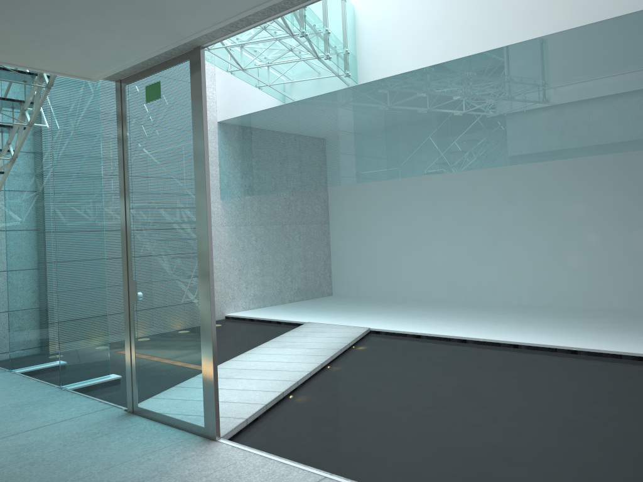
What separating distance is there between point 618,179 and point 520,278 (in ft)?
5.53

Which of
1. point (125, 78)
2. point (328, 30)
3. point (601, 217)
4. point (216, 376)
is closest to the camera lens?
point (216, 376)

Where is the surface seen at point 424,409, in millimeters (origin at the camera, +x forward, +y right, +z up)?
(3387, 625, -1144)

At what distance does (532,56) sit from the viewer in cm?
484

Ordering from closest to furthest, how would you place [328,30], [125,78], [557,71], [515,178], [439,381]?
[125,78] < [439,381] < [557,71] < [328,30] < [515,178]

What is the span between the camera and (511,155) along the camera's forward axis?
16.3ft

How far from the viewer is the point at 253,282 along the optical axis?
8027mm

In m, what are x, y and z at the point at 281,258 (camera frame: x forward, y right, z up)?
(8.48, -0.61, -0.57)

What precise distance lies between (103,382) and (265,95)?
437cm

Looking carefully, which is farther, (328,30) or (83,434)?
(328,30)

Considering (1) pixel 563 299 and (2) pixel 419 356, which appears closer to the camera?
(2) pixel 419 356

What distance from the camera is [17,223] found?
4.52 metres

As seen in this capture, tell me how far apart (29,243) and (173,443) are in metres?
2.37

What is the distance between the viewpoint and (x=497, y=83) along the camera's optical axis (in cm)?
505

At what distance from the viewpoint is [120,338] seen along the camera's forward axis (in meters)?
3.48

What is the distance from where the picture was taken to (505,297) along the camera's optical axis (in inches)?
291

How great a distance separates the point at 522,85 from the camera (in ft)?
16.1

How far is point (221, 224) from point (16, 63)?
4796mm

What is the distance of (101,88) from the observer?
360 cm

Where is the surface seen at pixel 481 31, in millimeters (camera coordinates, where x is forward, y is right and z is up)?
(5137, 1475, 1755)

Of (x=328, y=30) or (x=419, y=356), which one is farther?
(x=328, y=30)

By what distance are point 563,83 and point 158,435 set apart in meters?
4.07

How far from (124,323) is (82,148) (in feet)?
4.09
